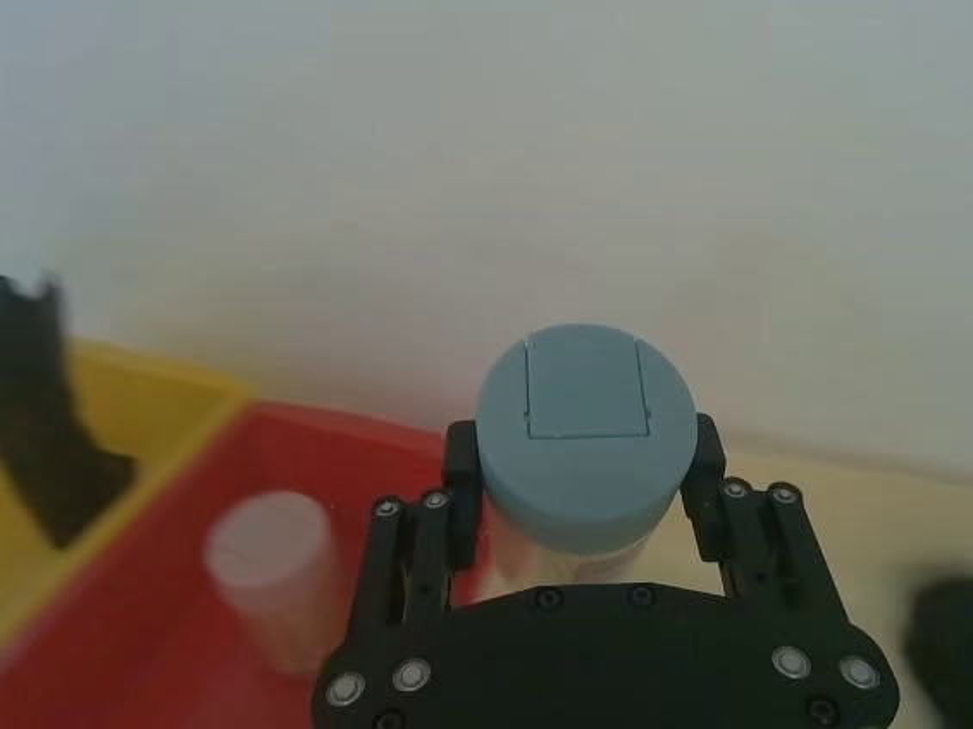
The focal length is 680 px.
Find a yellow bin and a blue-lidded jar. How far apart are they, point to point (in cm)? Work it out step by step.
Yellow bin: pixel (155, 411), depth ≈ 41.9 cm
Blue-lidded jar: pixel (588, 414), depth ≈ 15.1 cm
Gap across the image ≈ 25.9 cm
Depth gap = 41.9 - 15.1 = 26.8 cm
Total distance = sqrt(gap across the image^2 + depth gap^2) = sqrt(25.9^2 + 26.8^2) = 37.3 cm
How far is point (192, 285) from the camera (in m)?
0.42
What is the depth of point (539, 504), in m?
0.14
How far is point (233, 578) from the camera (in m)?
0.28
